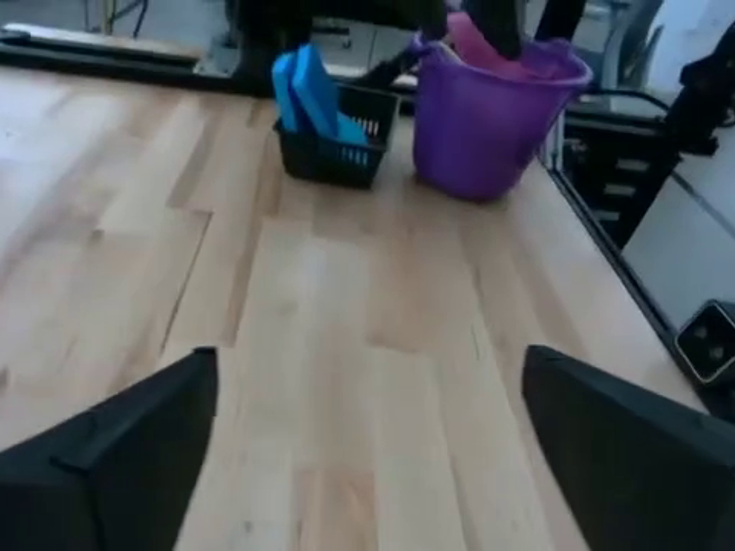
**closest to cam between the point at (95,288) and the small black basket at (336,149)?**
The point at (95,288) is closest.

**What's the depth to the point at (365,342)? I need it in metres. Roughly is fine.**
I'd estimate 0.34 m.

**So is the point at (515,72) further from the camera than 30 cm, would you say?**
Yes.

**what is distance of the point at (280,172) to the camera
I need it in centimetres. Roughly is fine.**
It's 50 cm away.

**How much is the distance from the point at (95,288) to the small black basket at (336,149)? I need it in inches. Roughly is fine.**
I'd say 10 in.

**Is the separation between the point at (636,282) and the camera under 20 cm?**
No.

